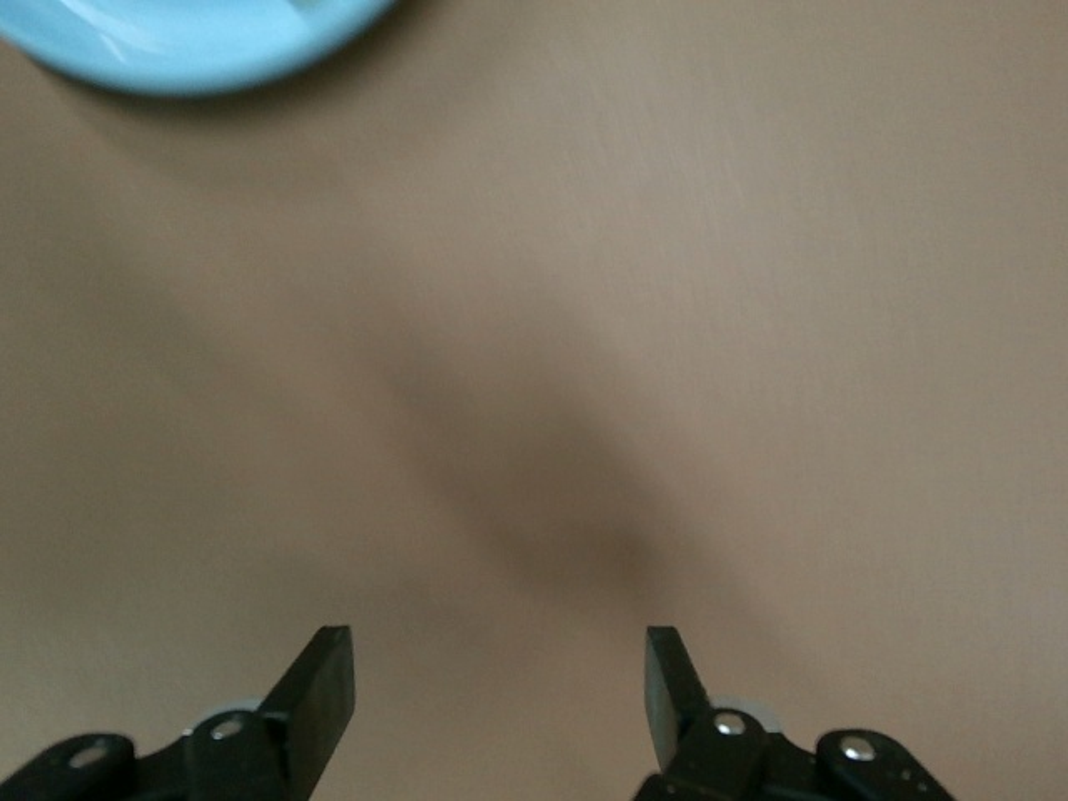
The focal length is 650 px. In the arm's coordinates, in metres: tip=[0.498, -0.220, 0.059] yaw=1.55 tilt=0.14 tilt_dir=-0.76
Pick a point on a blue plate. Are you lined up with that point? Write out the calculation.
Blue plate: at (130, 45)
Spot straight below the gripper: (527, 546)
Error right in the image ≈ -0.118 m
Error up in the image ≈ 0.167 m
Image right, in the arm's axes = (cos(yaw), sin(yaw)) = (cos(1.55), sin(1.55)) = (0.021, 1.000)
Image up, in the arm's axes = (-sin(yaw), cos(yaw)) = (-1.000, 0.021)
Move = error right × image right + error up × image up = -0.118 × (0.021, 1.000) + 0.167 × (-1.000, 0.021) = (-0.169, -0.114) m
Goal = tip + move = (0.498, -0.220) + (-0.169, -0.114) = (0.329, -0.334) m
Distance to move = √((-0.169)² + (-0.114)²) = 0.204 m
Lined up (within 0.02 m)? 0.204 ≥ 0.02, so no
